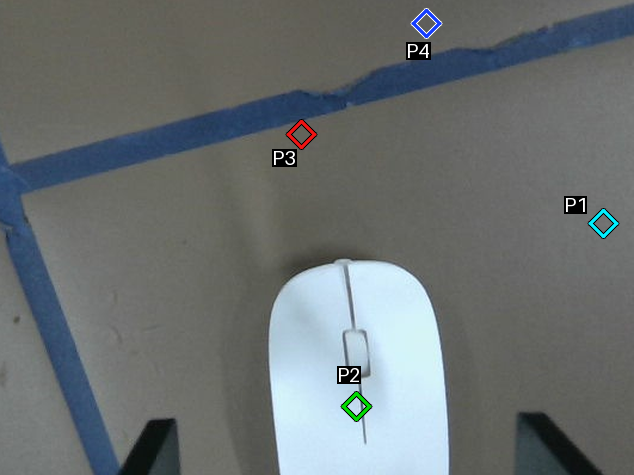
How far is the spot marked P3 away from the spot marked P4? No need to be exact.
~6 centimetres
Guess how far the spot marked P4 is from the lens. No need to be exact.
Its depth is about 18 centimetres.
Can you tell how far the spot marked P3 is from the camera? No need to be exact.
Its depth is about 19 centimetres.
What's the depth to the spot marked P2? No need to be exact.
Close to 19 centimetres.
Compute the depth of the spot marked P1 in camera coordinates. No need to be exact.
Around 20 centimetres.
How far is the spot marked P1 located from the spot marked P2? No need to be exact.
Just about 11 centimetres.
